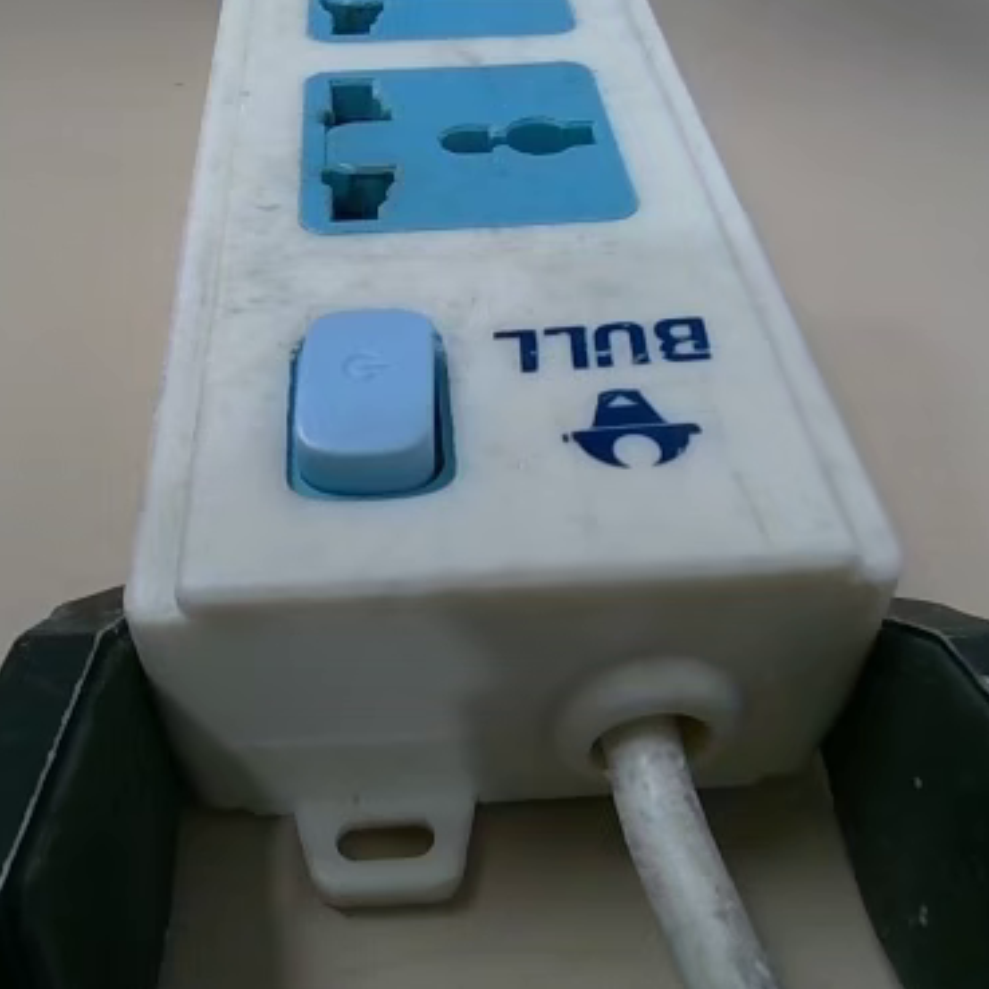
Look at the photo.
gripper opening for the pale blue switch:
0.4 in
